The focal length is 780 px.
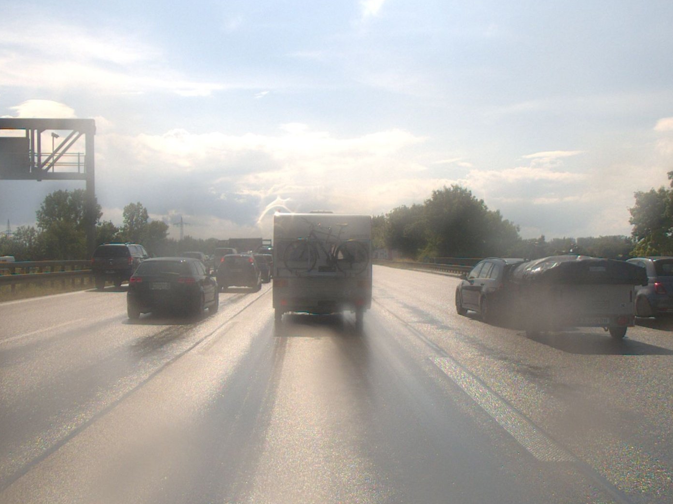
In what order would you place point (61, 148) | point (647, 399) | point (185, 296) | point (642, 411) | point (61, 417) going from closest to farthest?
point (61, 417) → point (642, 411) → point (647, 399) → point (185, 296) → point (61, 148)

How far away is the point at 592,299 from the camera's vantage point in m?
13.5

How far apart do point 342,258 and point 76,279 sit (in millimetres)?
22477

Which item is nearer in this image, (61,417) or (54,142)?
(61,417)

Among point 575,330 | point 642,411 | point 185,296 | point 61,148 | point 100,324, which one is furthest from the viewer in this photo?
point 61,148

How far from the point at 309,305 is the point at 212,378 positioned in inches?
288

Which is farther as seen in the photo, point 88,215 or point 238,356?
point 88,215

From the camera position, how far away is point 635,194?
4246 centimetres

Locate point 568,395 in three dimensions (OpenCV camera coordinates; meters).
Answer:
(2.50, 1.48, 8.54)

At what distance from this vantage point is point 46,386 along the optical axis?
28.6ft

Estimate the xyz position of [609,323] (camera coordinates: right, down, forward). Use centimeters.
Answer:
(465, 116, 1356)

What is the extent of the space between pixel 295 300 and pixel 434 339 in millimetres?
3453

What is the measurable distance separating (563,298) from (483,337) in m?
1.70

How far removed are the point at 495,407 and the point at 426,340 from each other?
5.94 m

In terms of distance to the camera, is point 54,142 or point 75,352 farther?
point 54,142

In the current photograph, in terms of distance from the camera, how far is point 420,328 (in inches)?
637

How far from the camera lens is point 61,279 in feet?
99.1

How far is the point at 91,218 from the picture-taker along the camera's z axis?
39.1 meters

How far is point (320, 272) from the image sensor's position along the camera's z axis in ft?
52.7

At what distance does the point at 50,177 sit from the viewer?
127ft

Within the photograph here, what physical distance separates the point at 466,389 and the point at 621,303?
5644 millimetres

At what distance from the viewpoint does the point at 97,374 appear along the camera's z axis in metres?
9.73

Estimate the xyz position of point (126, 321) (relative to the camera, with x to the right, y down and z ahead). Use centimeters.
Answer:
(-465, 147, 1702)
